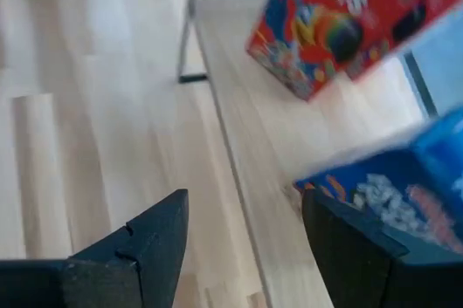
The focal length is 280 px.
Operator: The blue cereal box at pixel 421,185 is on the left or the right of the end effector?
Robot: Right!
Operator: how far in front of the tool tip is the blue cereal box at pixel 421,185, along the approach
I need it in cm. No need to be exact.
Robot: 1 centimetre along the approach axis.
